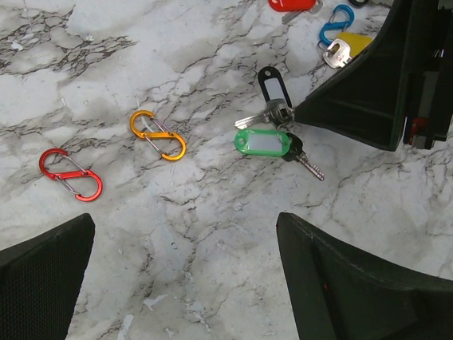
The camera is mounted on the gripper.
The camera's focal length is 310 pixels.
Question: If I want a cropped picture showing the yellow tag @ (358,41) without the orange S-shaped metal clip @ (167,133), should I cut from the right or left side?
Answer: left

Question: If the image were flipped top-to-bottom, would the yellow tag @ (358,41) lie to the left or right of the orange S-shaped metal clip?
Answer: right

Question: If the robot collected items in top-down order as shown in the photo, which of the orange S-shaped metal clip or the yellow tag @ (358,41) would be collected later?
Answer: the orange S-shaped metal clip

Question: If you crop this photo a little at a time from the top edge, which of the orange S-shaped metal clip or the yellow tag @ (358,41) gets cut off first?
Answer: the yellow tag

